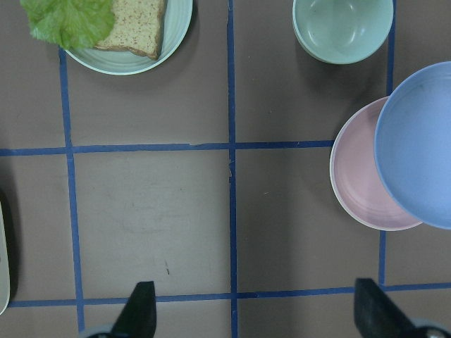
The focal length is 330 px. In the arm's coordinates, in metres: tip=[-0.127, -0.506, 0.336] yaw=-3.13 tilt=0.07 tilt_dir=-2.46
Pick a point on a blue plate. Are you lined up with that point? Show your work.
Blue plate: at (412, 136)
Where the gripper would land: (224, 192)
Error right in the image ≈ 0.260 m
Error up in the image ≈ 0.080 m
Image right, in the arm's axes = (cos(yaw), sin(yaw)) = (cos(-3.13), sin(-3.13)) = (-1.000, -0.012)
Image up, in the arm's axes = (-sin(yaw), cos(yaw)) = (0.012, -1.000)
Move = error right × image right + error up × image up = 0.260 × (-1.000, -0.012) + 0.080 × (0.012, -1.000) = (-0.259, -0.083) m
New position = tip + move = (-0.127, -0.506) + (-0.259, -0.083) = (-0.386, -0.589) m
Length of the move = √((-0.259)² + (-0.083)²) = 0.272 m
Lined up (within 0.02 m)? 0.272 ≥ 0.02, so no
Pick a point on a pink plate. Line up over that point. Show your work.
Pink plate: at (359, 190)
Where the gripper would land: (224, 192)
Error right in the image ≈ 0.208 m
Error up in the image ≈ 0.000 m
Image right, in the arm's axes = (cos(yaw), sin(yaw)) = (cos(-3.13), sin(-3.13)) = (-1.000, -0.012)
Image up, in the arm's axes = (-sin(yaw), cos(yaw)) = (0.012, -1.000)
Move = error right × image right + error up × image up = 0.208 × (-1.000, -0.012) + 0.000 × (0.012, -1.000) = (-0.208, -0.002) m
New position = tip + move = (-0.127, -0.506) + (-0.208, -0.002) = (-0.335, -0.508) m
Length of the move = √((-0.208)² + (-0.002)²) = 0.208 m
Lined up before the move (within 0.02 m)? 0.208 ≥ 0.02, so no
